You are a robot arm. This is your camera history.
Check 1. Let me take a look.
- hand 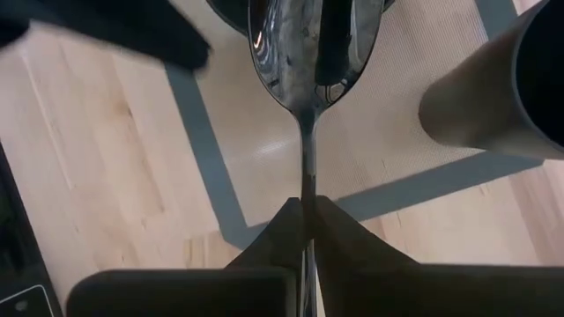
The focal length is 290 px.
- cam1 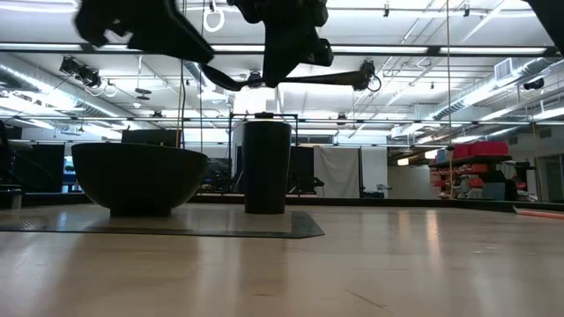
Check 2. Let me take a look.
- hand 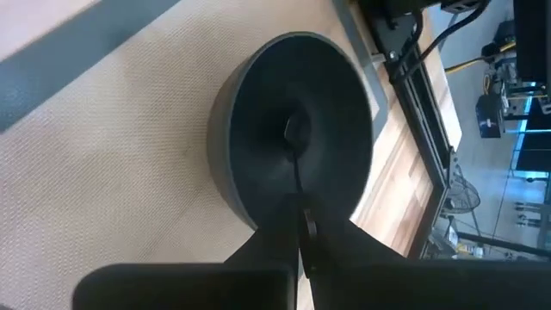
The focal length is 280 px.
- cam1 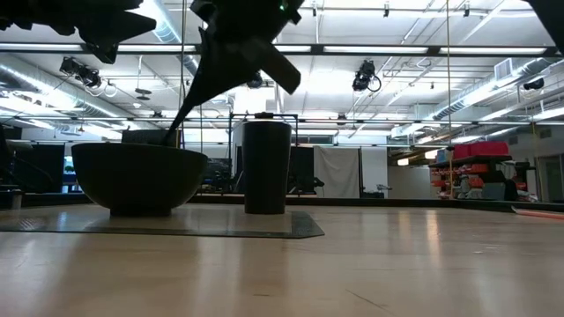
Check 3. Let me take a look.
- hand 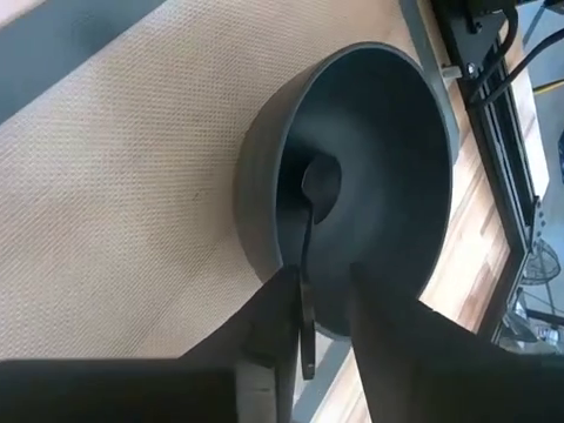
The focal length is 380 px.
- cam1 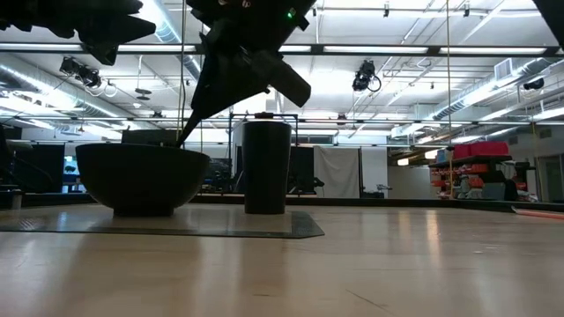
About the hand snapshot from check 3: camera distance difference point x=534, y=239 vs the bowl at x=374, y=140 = 0.29 m
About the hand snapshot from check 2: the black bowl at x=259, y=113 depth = 0.22 m
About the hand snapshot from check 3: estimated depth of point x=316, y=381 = 0.29 m
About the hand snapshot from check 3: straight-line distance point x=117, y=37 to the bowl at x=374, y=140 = 0.16 m
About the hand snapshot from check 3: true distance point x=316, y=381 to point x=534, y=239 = 0.43 m
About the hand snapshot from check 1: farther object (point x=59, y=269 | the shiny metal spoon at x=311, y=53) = point x=59, y=269
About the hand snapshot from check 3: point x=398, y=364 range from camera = 0.07 m
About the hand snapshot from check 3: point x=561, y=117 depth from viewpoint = 3.42 m
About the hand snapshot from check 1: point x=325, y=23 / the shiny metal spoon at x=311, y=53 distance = 0.01 m
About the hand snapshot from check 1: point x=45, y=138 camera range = 0.29 m
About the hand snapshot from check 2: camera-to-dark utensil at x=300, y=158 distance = 0.25 m
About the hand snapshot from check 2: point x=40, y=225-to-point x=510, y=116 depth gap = 3.68 m
